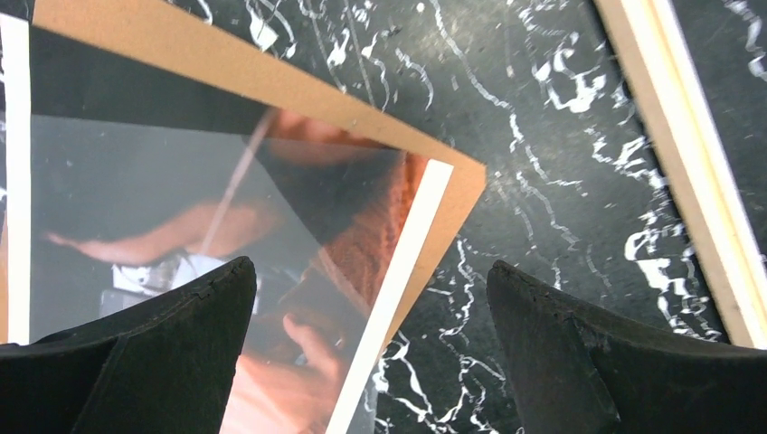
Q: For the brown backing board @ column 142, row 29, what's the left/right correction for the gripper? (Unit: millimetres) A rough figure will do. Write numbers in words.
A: left by one hundred forty-three millimetres
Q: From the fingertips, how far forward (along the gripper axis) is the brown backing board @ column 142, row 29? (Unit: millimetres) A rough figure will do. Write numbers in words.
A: one hundred sixty-three millimetres
